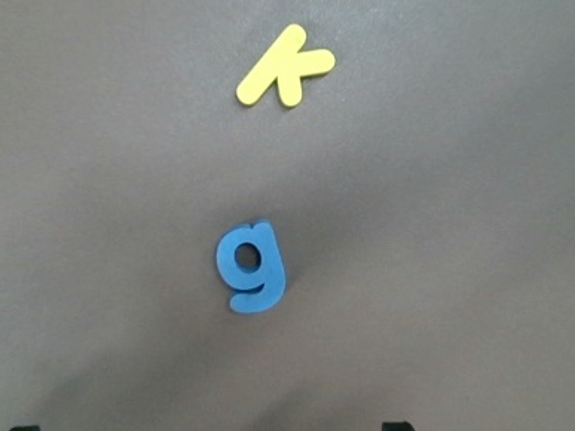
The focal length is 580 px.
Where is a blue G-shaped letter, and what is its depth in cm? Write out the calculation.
Location: (259, 286)
Edges: (239, 227), (262, 311)
Span in the image = sqrt((262 - 239)^2 + (311 - 227)^2) = 87 px
Real span: about 3.3 cm
Depth = focal length * real span / span in the image = 580 * 3.3 / 87 = 22.0 cm
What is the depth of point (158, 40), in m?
0.211
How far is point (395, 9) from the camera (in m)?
0.210
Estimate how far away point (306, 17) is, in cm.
21.0
